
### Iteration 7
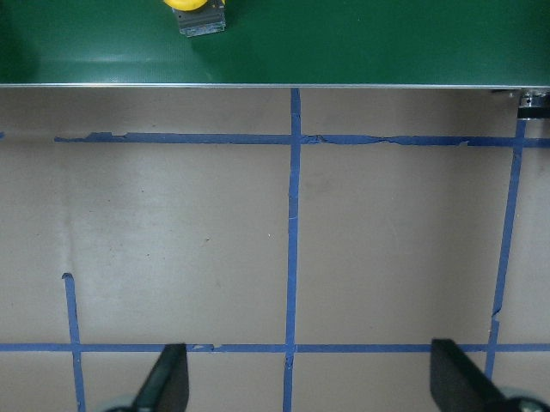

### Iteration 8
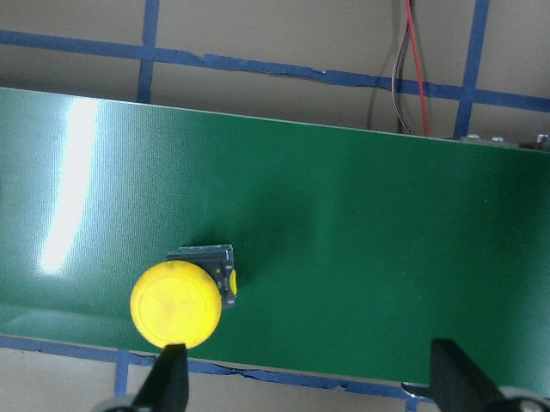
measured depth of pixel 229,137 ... 232 mm
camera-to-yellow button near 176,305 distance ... 187 mm
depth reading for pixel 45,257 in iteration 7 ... 433 mm
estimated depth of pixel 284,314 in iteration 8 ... 242 mm
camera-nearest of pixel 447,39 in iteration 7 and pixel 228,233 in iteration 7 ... pixel 447,39 in iteration 7
